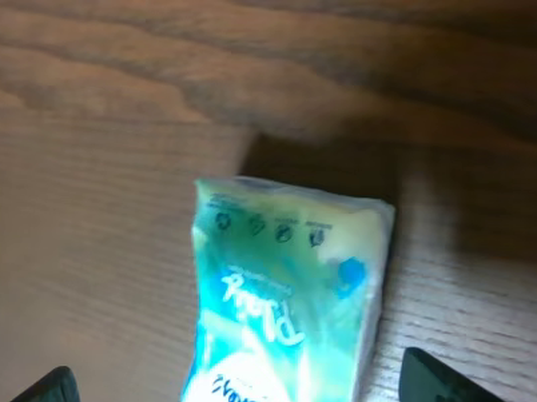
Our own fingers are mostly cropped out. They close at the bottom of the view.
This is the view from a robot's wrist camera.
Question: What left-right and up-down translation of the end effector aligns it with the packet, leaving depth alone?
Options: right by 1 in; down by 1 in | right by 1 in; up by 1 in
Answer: right by 1 in; up by 1 in

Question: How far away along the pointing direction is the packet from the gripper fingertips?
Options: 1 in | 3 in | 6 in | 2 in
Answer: 1 in

